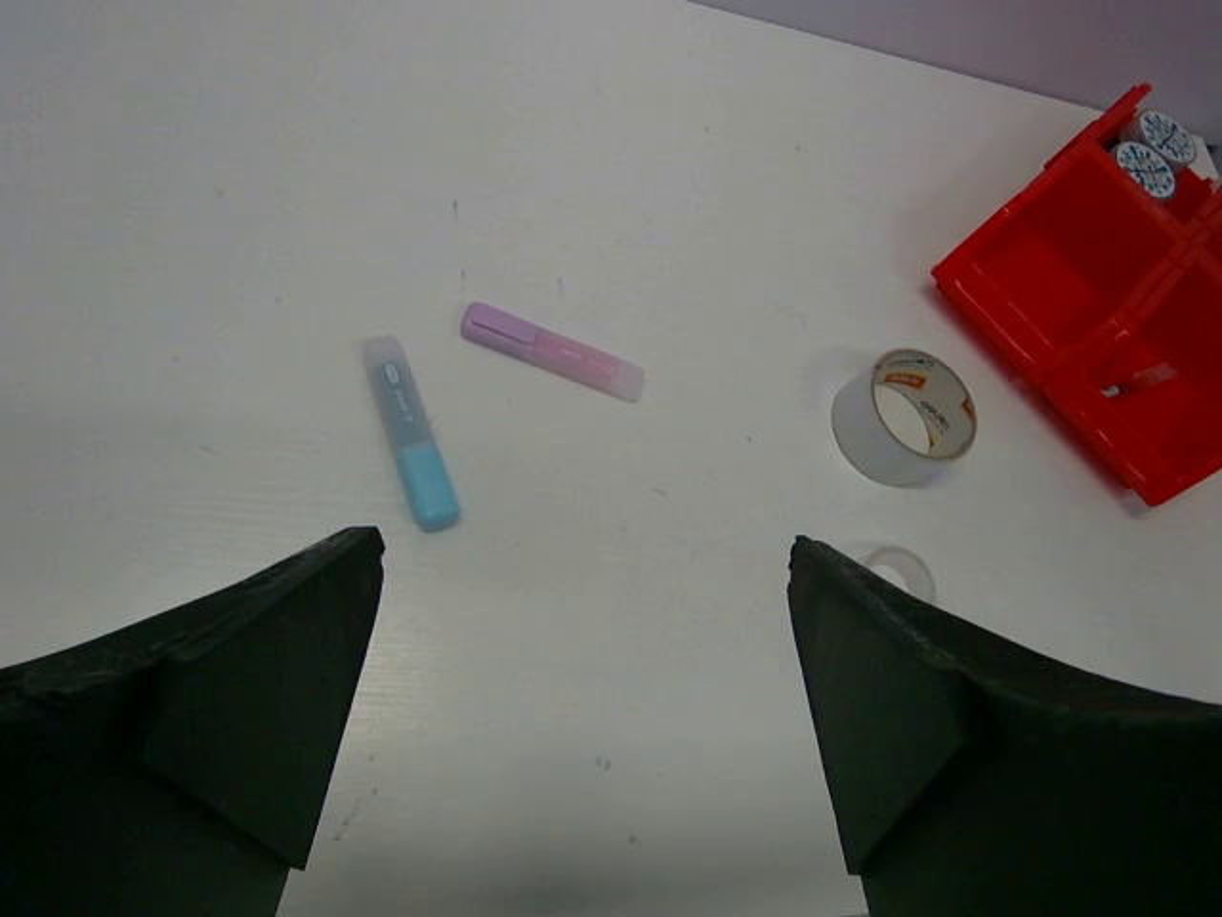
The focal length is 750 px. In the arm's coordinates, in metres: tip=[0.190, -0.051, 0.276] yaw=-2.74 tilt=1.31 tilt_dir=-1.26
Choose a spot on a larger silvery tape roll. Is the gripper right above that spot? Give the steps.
Larger silvery tape roll: pixel (898, 457)
Spot straight below the gripper: (443, 698)
Offset right in the image ~ 0.270 m
Offset up in the image ~ 0.156 m
Image right, in the arm's axes = (cos(yaw), sin(yaw)) = (cos(-2.74), sin(-2.74)) = (-0.920, -0.391)
Image up, in the arm's axes = (-sin(yaw), cos(yaw)) = (0.391, -0.920)
Move = offset right * image right + offset up * image up = 0.270 * (-0.920, -0.391) + 0.156 * (0.391, -0.920) = (-0.187, -0.249) m
New position = tip + move = (0.190, -0.051) + (-0.187, -0.249) = (0.003, -0.300) m
Distance to move = sqrt((-0.187)**2 + (-0.249)**2) = 0.311 m
Lined up (within 0.02 m)? 0.311 >= 0.02, so no
